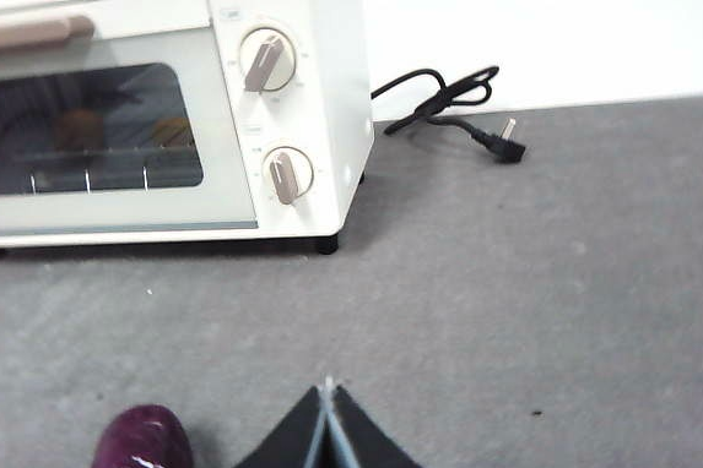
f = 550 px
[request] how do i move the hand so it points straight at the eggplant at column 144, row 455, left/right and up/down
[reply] Left 0.080 m / down 0.082 m.
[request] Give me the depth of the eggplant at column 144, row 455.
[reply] 0.243 m.
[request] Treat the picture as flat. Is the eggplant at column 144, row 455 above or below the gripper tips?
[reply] Below.
